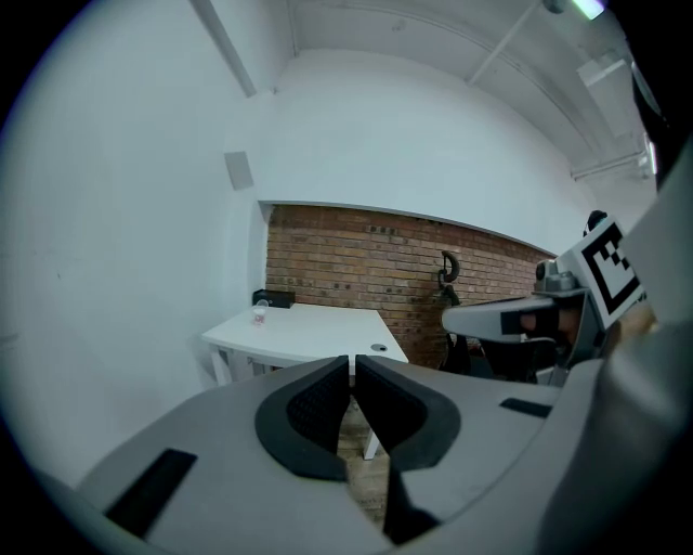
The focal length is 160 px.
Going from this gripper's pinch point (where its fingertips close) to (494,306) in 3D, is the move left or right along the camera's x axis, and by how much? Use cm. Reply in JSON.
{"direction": "right", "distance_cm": 11.8}

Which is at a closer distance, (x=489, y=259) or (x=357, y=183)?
(x=357, y=183)

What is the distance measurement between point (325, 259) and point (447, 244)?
89.9 cm

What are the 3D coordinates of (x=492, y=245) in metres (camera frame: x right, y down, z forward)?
(1.215, -0.259, 1.113)

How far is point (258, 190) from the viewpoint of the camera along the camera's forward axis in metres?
0.856

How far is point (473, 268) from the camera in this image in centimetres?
112.3

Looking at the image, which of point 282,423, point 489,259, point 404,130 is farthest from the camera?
point 489,259

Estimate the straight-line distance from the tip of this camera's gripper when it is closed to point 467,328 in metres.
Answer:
0.099

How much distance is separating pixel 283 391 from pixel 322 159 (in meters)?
1.093

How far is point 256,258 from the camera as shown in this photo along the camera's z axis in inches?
37.31

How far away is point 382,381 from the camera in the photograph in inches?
3.04

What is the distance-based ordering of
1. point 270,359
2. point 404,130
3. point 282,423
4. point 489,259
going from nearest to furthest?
point 282,423
point 270,359
point 404,130
point 489,259

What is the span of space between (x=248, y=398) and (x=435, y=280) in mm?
1261

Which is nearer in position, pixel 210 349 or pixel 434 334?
pixel 210 349

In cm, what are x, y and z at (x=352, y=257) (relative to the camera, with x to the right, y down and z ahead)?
(2.6, -12.4, 108.0)

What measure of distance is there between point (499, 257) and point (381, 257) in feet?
3.602

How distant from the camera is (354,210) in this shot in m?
1.052

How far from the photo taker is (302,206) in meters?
1.037

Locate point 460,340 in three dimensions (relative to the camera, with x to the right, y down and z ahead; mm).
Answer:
(599, 347, 742)

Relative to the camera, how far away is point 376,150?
853 millimetres

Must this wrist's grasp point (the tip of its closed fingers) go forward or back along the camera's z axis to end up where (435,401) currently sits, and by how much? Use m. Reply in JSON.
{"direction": "back", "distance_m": 0.059}

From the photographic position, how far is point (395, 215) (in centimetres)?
106.3

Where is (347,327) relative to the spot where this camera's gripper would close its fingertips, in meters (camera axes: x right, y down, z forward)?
(-0.015, 0.201, 0.670)

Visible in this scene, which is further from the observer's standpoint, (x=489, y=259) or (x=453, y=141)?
(x=489, y=259)

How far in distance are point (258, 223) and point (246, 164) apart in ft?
1.180

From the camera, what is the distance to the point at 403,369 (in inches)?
3.31

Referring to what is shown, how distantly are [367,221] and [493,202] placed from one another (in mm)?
985
